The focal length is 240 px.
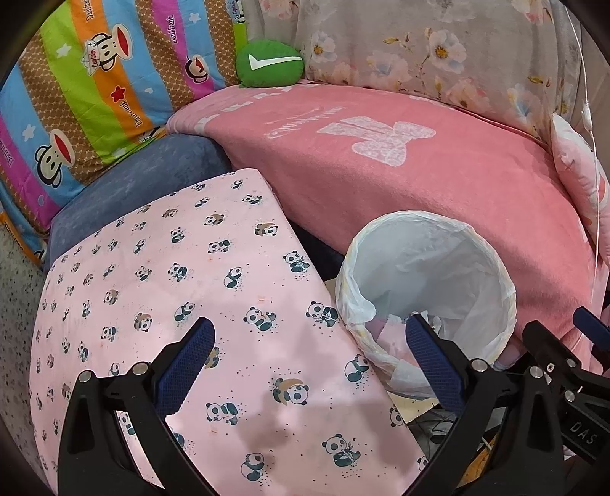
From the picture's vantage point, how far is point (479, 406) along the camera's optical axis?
0.145ft

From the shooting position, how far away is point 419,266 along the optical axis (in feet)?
1.281

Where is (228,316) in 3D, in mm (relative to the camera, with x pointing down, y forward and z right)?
(77, 254, -95)

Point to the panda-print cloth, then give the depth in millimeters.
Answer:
[160,289], 282 millimeters

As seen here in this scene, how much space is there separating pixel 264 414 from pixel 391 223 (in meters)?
0.295

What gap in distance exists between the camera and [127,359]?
8.25 inches

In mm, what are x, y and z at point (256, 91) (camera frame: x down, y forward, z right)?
(-708, 855, -241)

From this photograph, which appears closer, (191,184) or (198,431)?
(198,431)

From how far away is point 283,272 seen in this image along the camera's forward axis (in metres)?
0.292

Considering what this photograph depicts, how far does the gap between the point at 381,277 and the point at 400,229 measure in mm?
106

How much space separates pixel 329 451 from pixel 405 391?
3.76 inches

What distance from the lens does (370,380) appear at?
199mm

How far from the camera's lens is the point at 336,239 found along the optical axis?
51.7 cm

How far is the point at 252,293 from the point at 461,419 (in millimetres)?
258

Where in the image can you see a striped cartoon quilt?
(88, 95)

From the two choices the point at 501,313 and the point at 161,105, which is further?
the point at 161,105

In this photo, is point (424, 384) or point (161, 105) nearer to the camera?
point (424, 384)

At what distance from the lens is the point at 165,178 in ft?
1.966

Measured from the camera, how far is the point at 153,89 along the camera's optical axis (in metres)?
0.635
